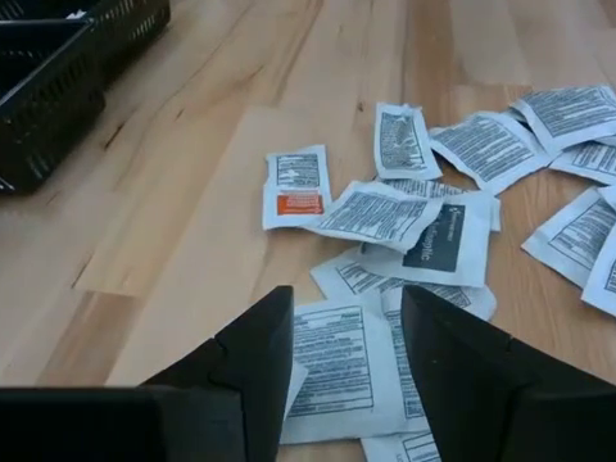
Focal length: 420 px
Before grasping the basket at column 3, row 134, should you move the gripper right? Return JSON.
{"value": false}
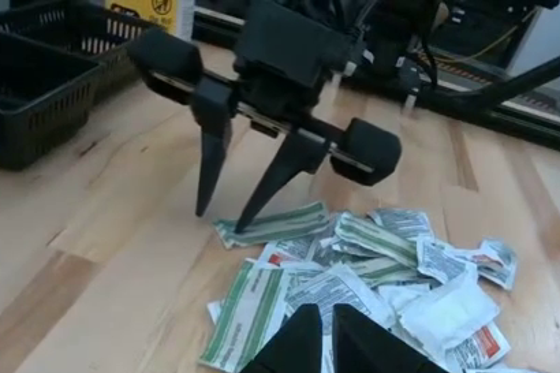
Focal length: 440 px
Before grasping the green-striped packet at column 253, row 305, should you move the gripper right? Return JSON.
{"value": false}
